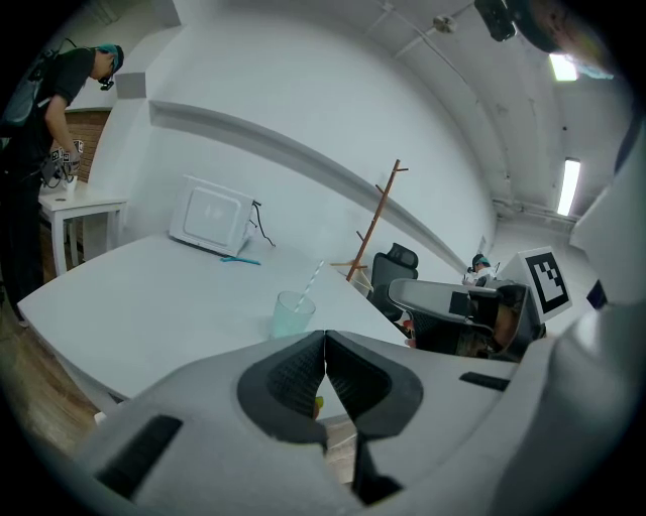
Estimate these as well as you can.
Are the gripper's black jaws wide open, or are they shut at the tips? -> Shut at the tips
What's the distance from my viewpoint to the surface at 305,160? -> Looks like 105 centimeters.
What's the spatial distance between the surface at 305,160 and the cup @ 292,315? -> Estimated: 117 centimeters.
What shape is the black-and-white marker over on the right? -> Square
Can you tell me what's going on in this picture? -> A gripper with black jaws faces a white table holding a clear bluish cup with a striped straw and a white boxy object, while a person in dark clothes stands at a smaller table on the left of a white-walled room.
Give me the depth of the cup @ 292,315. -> Maybe 26 centimeters.
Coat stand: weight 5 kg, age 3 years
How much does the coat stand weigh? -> 5 kg
